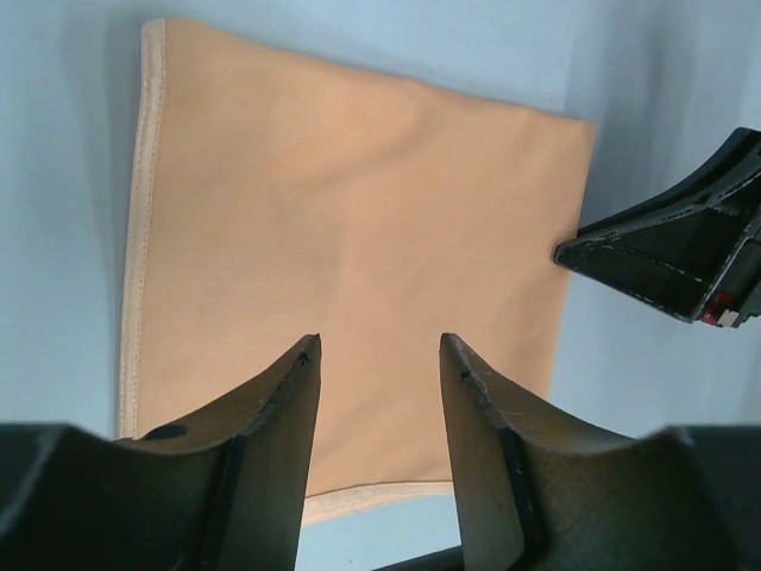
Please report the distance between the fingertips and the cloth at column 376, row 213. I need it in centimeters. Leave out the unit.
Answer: 11
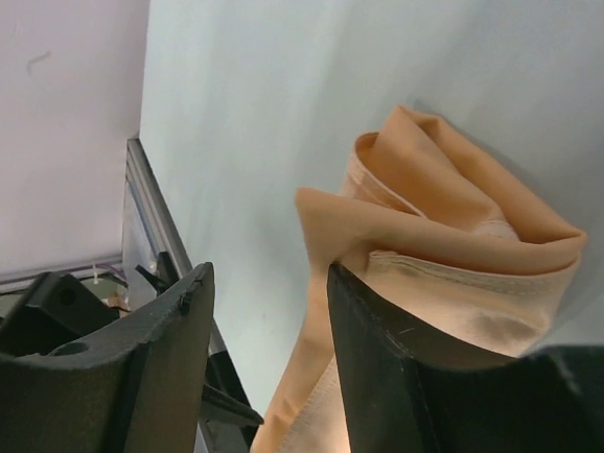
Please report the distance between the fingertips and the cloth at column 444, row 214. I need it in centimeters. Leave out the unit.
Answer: 6
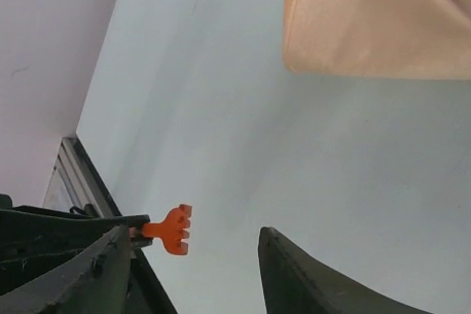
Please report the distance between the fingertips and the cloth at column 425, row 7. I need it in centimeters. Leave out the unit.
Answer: 22
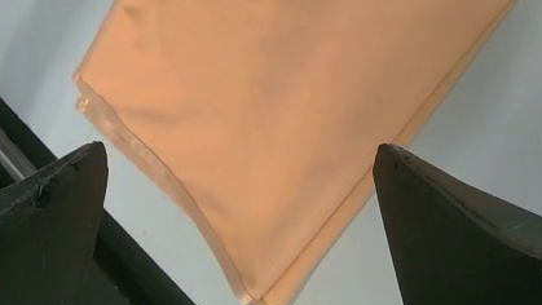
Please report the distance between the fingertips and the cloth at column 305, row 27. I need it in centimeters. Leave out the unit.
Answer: 19
